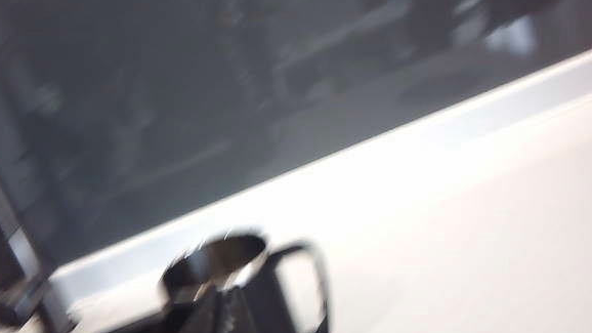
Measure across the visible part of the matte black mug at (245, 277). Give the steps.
Actual size ~ 11.8 cm
Edge pixels: (199, 247), (328, 331)
Size in the image = sqrt((328 - 199)**2 + (331 - 247)**2) = 154 px
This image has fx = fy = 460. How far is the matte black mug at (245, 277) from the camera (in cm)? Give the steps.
Depth = focal length * actual size / size in the image = 460 * 11.8 / 154 = 35.2 cm
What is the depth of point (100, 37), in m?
0.607
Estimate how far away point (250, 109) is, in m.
0.635
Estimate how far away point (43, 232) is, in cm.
65.1
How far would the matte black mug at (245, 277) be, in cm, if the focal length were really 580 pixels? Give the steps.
Depth = focal length * actual size / size in the image = 580 * 11.8 / 154 = 44.4 cm
